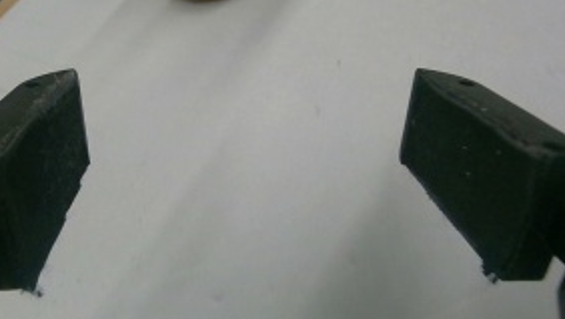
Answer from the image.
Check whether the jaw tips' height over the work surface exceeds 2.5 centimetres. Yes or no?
yes
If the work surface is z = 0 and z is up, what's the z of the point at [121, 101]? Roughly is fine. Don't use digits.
zero centimetres
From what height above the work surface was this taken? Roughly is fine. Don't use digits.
thirteen centimetres
